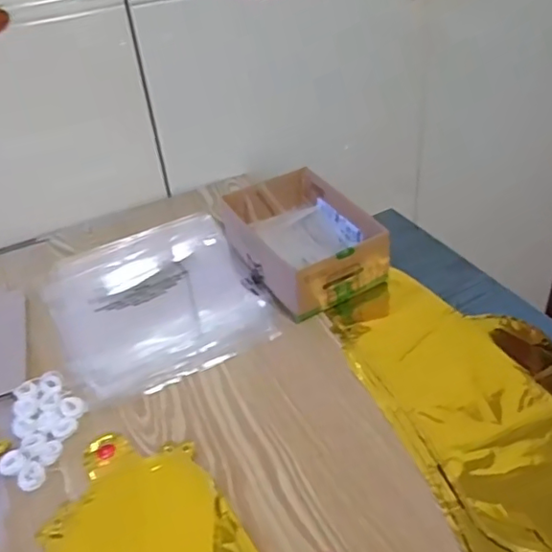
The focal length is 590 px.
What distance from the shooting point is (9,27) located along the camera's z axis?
0.664 m

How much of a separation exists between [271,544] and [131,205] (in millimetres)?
536

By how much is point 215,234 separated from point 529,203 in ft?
3.263

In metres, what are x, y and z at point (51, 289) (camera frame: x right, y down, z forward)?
(-0.261, 0.015, 0.698)

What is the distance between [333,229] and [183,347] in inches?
8.96

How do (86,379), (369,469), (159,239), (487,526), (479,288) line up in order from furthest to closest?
(159,239) > (479,288) > (86,379) > (369,469) > (487,526)

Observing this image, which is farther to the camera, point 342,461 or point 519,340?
point 519,340

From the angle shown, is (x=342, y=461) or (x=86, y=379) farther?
(x=86, y=379)

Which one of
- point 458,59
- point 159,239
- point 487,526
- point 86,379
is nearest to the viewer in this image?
point 487,526

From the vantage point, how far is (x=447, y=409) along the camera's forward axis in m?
0.526

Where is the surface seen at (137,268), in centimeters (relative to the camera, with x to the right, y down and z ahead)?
(-16.9, -0.9, 72.6)

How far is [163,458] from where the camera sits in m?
0.506

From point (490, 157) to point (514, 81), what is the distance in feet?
0.654

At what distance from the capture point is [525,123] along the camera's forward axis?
135.5 centimetres

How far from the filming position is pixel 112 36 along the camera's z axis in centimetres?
71.8

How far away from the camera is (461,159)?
4.898ft

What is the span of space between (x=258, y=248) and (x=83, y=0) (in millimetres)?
364

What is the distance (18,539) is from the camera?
18.62 inches

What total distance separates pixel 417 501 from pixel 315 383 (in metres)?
0.145

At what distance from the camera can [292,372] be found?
57.9 centimetres

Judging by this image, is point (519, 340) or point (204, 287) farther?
point (204, 287)

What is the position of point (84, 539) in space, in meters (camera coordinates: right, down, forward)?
(-0.144, 0.198, 0.462)

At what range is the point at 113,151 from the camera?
79.3cm
